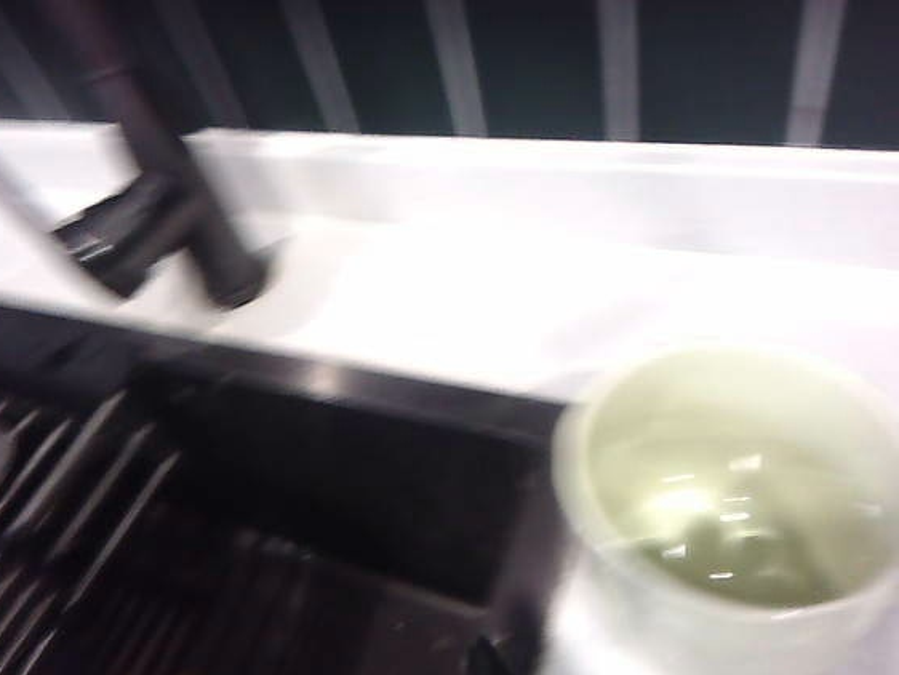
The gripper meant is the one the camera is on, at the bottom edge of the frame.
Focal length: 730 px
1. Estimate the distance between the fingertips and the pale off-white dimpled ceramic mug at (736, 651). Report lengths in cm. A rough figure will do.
15cm
